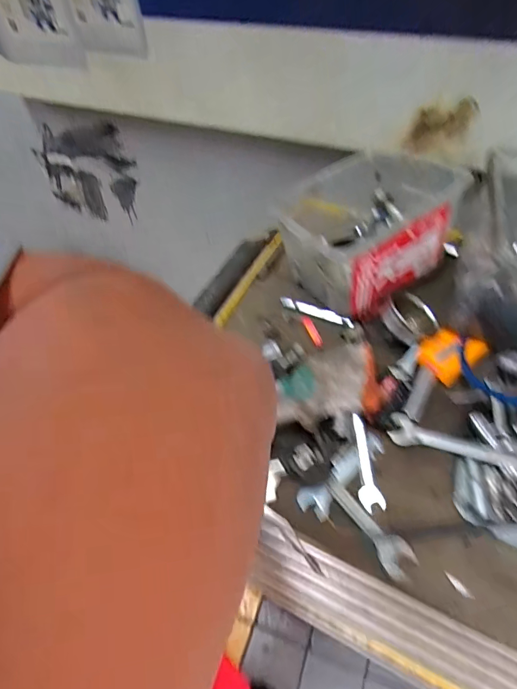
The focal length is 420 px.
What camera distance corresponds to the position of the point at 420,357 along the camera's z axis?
1.526 ft

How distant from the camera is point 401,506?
39.5 centimetres

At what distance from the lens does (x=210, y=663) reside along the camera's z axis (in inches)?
3.76

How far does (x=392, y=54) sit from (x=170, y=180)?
577mm

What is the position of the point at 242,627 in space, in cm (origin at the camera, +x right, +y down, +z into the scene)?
(-4.3, 75.2, 112.8)

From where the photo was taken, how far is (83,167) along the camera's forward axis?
1.10 meters

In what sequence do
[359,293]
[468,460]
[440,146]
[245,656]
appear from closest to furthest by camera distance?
1. [468,460]
2. [359,293]
3. [440,146]
4. [245,656]

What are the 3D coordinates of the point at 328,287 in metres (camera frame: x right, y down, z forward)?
(0.083, -0.068, 0.508)

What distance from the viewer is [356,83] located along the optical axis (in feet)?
2.12

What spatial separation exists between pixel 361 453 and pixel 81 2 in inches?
34.21

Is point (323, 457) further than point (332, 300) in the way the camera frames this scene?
No

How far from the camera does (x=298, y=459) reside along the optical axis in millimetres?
413

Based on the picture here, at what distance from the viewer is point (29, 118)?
1.04 meters

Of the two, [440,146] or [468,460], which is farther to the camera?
[440,146]

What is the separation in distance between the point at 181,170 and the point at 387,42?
1.753ft

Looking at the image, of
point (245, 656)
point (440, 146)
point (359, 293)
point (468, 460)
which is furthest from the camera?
point (245, 656)

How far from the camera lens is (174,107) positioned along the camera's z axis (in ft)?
2.37

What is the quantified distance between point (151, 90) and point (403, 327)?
0.57 meters

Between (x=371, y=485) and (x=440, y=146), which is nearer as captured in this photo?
(x=371, y=485)

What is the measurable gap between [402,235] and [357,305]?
3.55 inches

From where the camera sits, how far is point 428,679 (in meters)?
0.77

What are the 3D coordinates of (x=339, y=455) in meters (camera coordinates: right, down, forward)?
(0.082, 0.112, 0.429)

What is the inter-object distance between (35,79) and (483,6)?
2.563 ft
